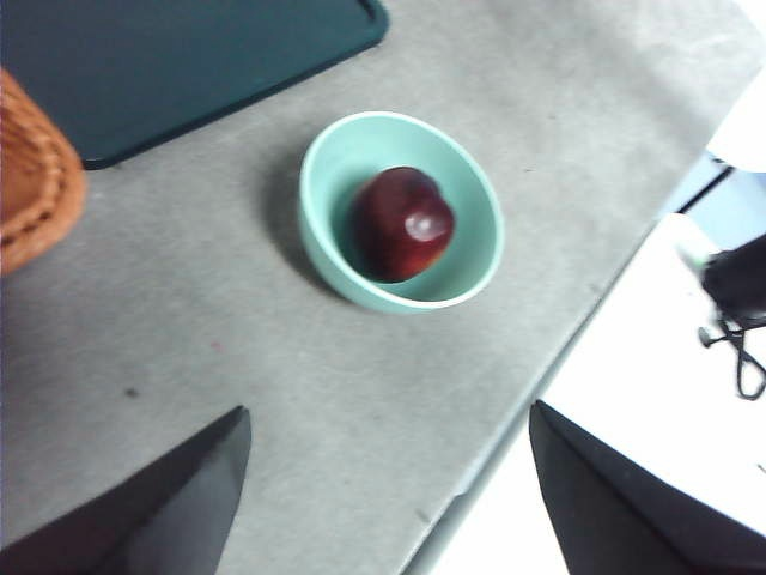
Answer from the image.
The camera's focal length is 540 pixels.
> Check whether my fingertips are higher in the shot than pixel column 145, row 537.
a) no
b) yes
b
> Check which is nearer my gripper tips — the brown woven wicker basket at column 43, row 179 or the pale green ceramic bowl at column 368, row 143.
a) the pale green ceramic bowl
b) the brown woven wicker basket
b
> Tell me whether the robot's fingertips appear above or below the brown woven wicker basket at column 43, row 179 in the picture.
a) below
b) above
a
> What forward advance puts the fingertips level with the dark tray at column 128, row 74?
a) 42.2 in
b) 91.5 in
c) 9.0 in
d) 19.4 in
c
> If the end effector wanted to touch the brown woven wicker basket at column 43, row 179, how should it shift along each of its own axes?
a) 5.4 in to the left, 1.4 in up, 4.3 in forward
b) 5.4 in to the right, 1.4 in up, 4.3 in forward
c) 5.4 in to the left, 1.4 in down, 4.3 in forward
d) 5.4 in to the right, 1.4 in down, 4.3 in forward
a
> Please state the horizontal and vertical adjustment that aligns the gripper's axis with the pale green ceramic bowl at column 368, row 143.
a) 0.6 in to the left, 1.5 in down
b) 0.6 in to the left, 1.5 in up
b
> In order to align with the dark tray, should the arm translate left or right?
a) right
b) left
b
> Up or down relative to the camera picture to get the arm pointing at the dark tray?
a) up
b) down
a
